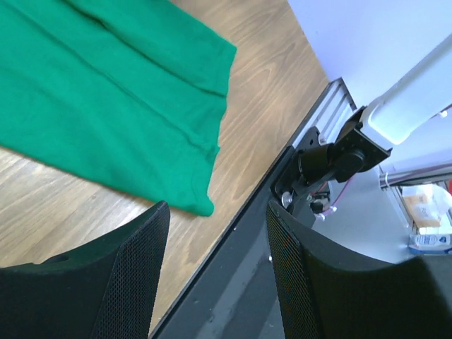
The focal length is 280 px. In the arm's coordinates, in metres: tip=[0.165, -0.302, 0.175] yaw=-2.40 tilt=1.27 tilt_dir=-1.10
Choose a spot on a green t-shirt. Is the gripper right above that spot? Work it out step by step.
Green t-shirt: pixel (114, 85)
Where the gripper would land: (113, 228)
Offset right in the picture ≈ -0.018 m
Offset up in the picture ≈ 0.147 m
Picture right, in the arm's axes = (cos(yaw), sin(yaw)) = (cos(-2.40), sin(-2.40)) = (-0.737, -0.675)
Picture up, in the arm's axes = (-sin(yaw), cos(yaw)) = (0.675, -0.737)
Move = offset right × picture right + offset up × picture up = -0.018 × (-0.737, -0.675) + 0.147 × (0.675, -0.737) = (0.112, -0.096) m
Target = tip + move = (0.165, -0.302) + (0.112, -0.096) = (0.277, -0.398) m
Distance to move = √(0.112² + (-0.096)²) = 0.148 m
Lined up (within 0.02 m)? 0.148 ≥ 0.02, so no
